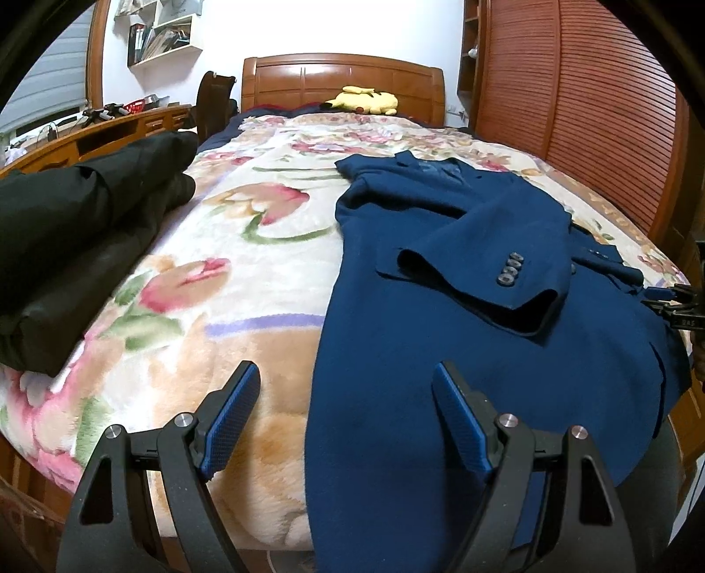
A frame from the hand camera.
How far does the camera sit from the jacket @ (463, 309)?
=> Approx. 166 millimetres.
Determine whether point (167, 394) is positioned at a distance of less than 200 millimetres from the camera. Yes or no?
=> Yes.
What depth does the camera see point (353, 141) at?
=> Approx. 802 millimetres.
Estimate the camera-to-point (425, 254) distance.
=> Approx. 178 millimetres.
